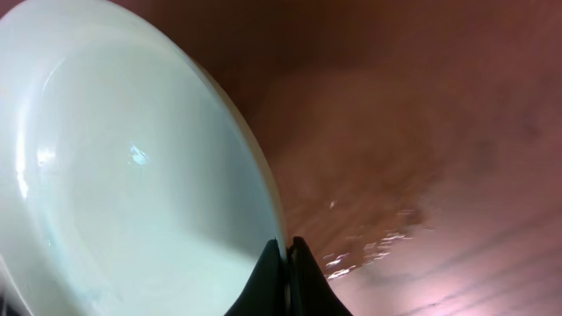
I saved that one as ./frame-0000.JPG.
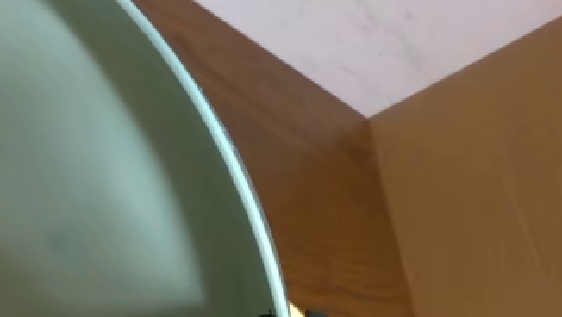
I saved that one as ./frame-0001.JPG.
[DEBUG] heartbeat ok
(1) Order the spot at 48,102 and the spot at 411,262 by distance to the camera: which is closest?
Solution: spot at 48,102
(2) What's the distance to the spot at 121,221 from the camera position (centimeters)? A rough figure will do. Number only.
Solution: 12
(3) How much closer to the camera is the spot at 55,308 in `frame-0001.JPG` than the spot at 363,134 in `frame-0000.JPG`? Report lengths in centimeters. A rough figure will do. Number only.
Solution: 9
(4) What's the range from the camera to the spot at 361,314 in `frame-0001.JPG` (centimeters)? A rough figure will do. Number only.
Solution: 62
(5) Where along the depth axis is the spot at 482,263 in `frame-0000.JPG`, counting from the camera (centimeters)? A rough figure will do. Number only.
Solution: 21
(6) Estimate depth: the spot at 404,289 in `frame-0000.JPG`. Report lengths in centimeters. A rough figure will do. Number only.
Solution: 23
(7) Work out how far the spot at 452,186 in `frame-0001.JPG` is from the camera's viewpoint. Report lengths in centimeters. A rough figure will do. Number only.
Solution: 75
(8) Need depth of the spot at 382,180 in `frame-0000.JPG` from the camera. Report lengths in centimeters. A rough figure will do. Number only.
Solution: 22
